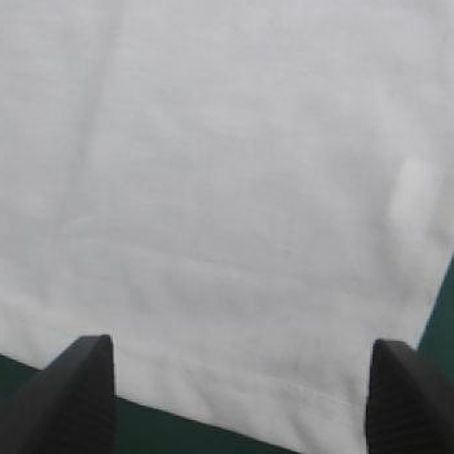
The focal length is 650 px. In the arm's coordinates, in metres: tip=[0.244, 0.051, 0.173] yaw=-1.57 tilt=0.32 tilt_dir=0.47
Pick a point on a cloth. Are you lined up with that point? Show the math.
Cloth: at (201, 146)
Spot straight below the gripper: (279, 285)
Gap right in the image ≈ -0.028 m
Gap up in the image ≈ 0.047 m
Image right, in the arm's axes = (cos(yaw), sin(yaw)) = (cos(-1.57), sin(-1.57)) = (0.001, -1.000)
Image up, in the arm's axes = (-sin(yaw), cos(yaw)) = (1.000, 0.001)
Move = gap right × image right + gap up × image up = -0.028 × (0.001, -1.000) + 0.047 × (1.000, 0.001) = (0.047, 0.028) m
Goal = tip + move = (0.244, 0.051) + (0.047, 0.028) = (0.291, 0.079) m
Distance to move = √(0.047² + 0.028²) = 0.055 m
Lined up (within 0.02 m)? 0.055 ≥ 0.02, so no
